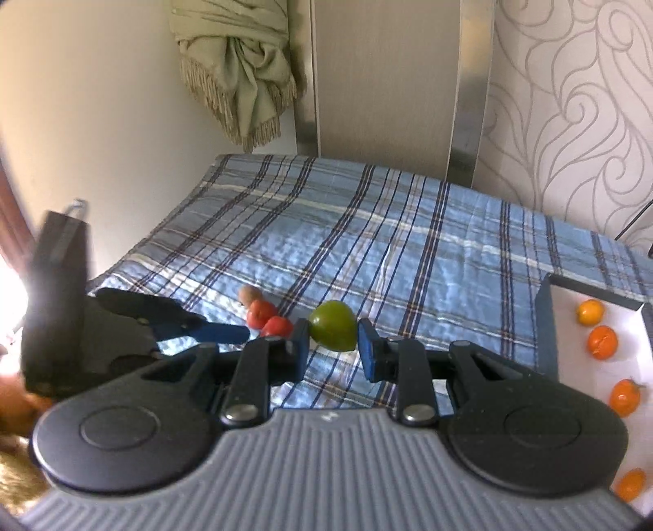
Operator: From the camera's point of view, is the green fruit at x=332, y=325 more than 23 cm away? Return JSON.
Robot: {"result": false}
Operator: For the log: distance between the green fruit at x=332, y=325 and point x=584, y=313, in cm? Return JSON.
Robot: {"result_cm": 31.2}
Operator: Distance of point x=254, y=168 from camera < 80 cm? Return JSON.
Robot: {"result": true}
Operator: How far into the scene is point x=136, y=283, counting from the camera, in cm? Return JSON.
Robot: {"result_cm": 33.3}
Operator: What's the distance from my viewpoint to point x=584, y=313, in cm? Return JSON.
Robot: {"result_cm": 24.8}
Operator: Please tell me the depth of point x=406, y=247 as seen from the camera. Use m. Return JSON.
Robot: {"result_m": 0.380}
